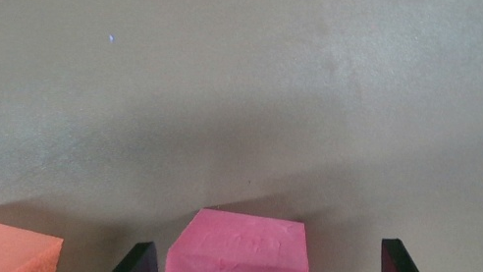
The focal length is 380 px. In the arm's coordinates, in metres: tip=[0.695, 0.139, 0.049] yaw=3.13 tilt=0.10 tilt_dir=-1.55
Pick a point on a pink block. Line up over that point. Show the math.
Pink block: at (237, 268)
Going straight down, the gripper lands at: (272, 230)
Offset right in the picture ≈ -0.014 m
Offset up in the picture ≈ -0.006 m
Picture right, in the arm's axes = (cos(yaw), sin(yaw)) = (cos(3.13), sin(3.13)) = (-1.000, 0.012)
Picture up, in the arm's axes = (-sin(yaw), cos(yaw)) = (-0.012, -1.000)
Move = offset right × picture right + offset up × picture up = -0.014 × (-1.000, 0.012) + (-0.006) × (-0.012, -1.000) = (0.014, 0.006) m
New position = tip + move = (0.695, 0.139) + (0.014, 0.006) = (0.709, 0.145) m
Length of the move = √(0.014² + 0.006²) = 0.015 m
Lined up already (within 0.02 m)? 0.015 < 0.02, so yes
